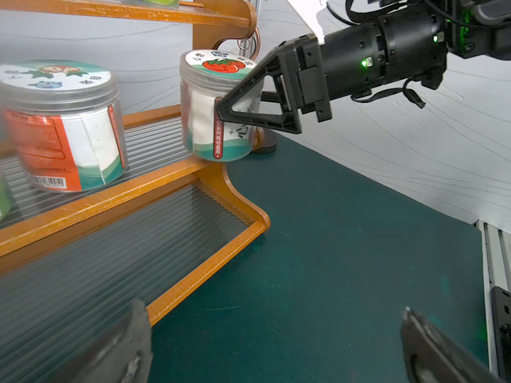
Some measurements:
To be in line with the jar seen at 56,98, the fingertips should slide 16.1 centimeters to the left.
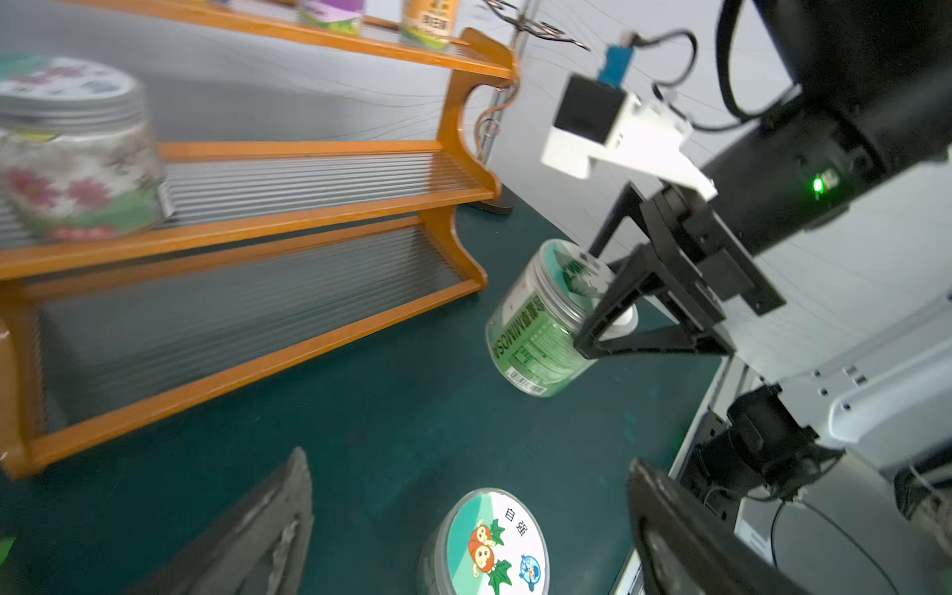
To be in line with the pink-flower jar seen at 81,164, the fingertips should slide 23.6 centimeters to the left.
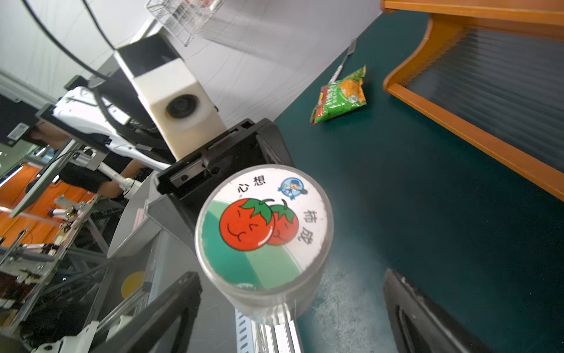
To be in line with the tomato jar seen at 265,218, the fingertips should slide 1.3 centimeters to the left.
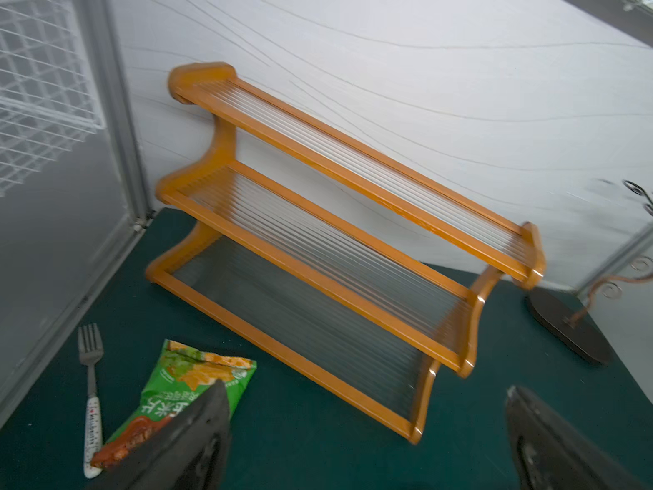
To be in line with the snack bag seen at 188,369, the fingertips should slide 23.6 centimeters to the left.
